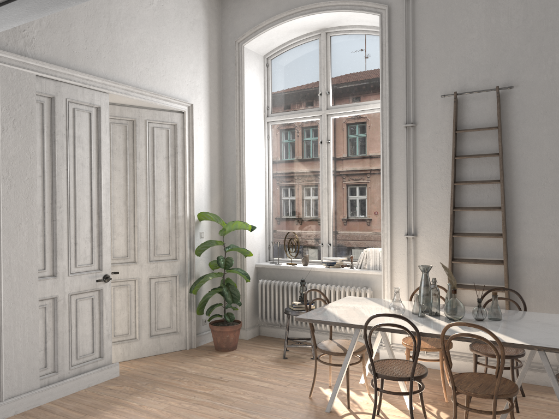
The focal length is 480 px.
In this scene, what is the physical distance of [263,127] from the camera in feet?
21.4

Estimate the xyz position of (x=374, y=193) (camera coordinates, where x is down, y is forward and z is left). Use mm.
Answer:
(-237, 5810, -1143)

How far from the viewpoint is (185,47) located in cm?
575

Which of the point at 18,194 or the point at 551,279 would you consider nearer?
the point at 18,194

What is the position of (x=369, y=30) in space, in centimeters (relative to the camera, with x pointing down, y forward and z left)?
(-219, 580, -108)

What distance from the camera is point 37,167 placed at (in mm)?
4174

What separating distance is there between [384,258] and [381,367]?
5.73 ft

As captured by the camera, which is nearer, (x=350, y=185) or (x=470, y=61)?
(x=470, y=61)

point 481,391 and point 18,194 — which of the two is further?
point 18,194

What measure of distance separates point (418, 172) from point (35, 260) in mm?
3728

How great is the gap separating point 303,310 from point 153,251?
6.00 feet

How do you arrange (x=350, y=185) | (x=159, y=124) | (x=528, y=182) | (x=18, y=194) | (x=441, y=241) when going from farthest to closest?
(x=350, y=185), (x=159, y=124), (x=441, y=241), (x=528, y=182), (x=18, y=194)

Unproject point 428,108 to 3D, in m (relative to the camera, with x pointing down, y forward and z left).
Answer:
(-1.08, 4.98, -1.54)

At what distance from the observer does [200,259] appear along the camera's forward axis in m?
5.95

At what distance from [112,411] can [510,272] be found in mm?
3770

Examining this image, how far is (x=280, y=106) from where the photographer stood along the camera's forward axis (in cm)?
647

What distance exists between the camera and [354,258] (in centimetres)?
596

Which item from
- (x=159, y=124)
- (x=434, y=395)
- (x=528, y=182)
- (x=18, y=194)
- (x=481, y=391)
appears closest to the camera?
(x=481, y=391)

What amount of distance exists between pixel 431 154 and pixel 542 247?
1359mm

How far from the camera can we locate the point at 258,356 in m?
5.44

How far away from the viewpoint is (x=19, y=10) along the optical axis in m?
1.94

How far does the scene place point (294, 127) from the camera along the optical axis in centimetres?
637

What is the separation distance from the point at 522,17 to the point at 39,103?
445cm
